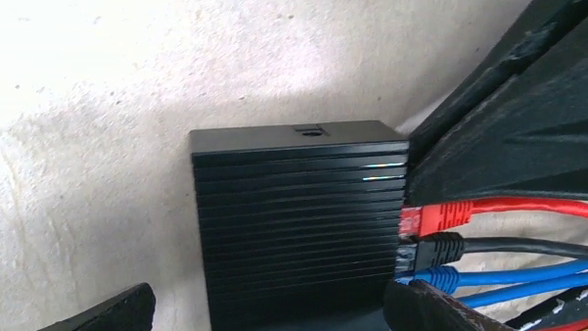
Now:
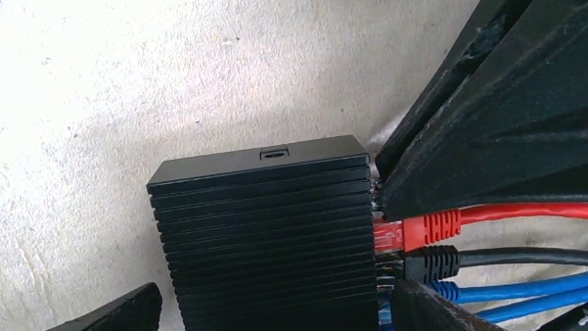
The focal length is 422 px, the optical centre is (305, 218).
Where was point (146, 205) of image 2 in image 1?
[183, 178]
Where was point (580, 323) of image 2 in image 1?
[554, 311]
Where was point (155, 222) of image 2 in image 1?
[191, 195]
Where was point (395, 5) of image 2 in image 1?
[439, 0]
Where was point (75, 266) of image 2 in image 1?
[104, 238]
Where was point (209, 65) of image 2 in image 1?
[260, 41]
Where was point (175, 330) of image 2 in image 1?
[195, 306]
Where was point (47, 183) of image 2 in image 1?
[83, 150]
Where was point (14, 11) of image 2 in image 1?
out of view
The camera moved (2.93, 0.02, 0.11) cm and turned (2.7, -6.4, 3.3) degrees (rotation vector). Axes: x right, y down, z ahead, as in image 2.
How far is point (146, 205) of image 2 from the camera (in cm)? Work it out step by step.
In image 1: (183, 178)
Lens distortion: small
With the camera's turn undone = (183, 178) rotated by (-2.7, 6.4, -3.3) degrees = (231, 204)
Parallax in x = 231 - 146 = 85 px
Pixels from centre = 231 - 305 = -74 px
Depth = (focal length * move right - pixels from centre * move ahead) / parallax = (422 * 2.93 - (-74) * 0.11) / 85 = (1236.46 - (-8.14)) / 85 = 1244.6 / 85 = 14.6 cm
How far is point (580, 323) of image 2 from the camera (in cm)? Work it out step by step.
In image 1: (554, 311)
Lens distortion: small
With the camera's turn undone = (554, 311) rotated by (-2.7, 6.4, -3.3) degrees = (632, 323)
Parallax in x = 632 - 580 = 52 px
Pixels from centre = 632 - 305 = 327 px
Depth = (focal length * move right - pixels from centre * move ahead) / parallax = (422 * 2.93 - 327 * 0.11) / 52 = (1236.46 - 35.97) / 52 = 1200.49 / 52 = 23.1 cm
